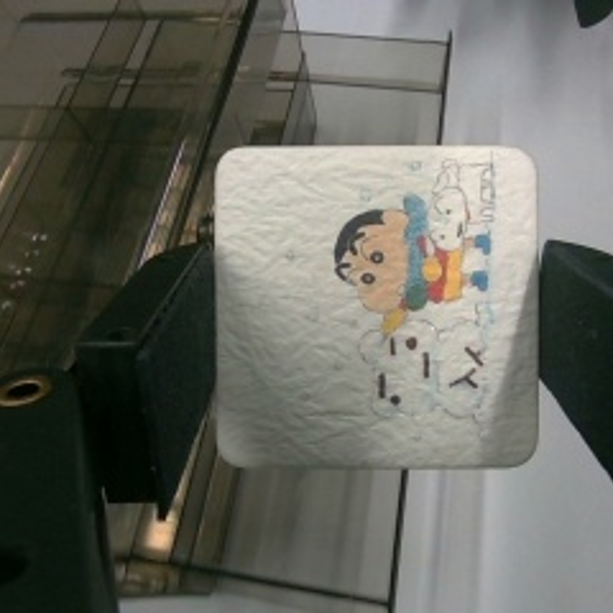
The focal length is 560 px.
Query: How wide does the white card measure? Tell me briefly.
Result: 5.6 cm or so.
